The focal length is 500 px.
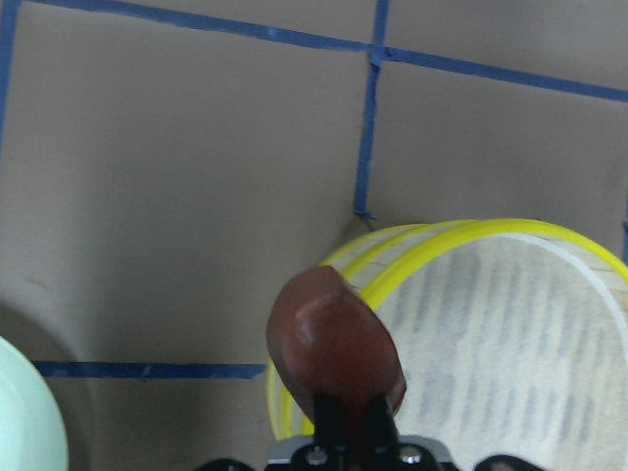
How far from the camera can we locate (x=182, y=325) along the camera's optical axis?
340 millimetres

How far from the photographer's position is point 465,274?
28.6 cm

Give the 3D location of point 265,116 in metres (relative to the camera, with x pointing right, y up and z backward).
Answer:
(-0.034, 0.085, -0.353)

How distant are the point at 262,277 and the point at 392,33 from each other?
0.206 meters

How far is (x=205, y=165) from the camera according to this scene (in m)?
0.343

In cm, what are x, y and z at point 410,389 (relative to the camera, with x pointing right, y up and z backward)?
(5.5, -8.7, -28.2)

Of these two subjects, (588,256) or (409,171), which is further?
(409,171)

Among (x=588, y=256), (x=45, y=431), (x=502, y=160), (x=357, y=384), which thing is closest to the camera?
(x=357, y=384)

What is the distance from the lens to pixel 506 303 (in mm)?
295

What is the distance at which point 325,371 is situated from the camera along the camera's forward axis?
0.139m

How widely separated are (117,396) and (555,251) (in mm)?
292

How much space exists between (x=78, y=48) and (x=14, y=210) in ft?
0.371

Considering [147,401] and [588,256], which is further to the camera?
[147,401]

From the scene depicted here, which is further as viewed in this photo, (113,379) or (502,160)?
(502,160)

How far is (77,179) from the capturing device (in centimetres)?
32.5

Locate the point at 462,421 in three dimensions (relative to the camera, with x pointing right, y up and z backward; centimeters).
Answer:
(8.7, -10.9, -29.1)

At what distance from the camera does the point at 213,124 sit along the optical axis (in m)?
0.344

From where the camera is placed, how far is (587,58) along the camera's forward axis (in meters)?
0.416

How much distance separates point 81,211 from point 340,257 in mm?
174

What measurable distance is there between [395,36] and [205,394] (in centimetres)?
29.5

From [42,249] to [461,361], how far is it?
0.892 feet

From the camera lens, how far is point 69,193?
324mm

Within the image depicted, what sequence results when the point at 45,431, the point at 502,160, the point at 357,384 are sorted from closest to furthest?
the point at 357,384
the point at 45,431
the point at 502,160
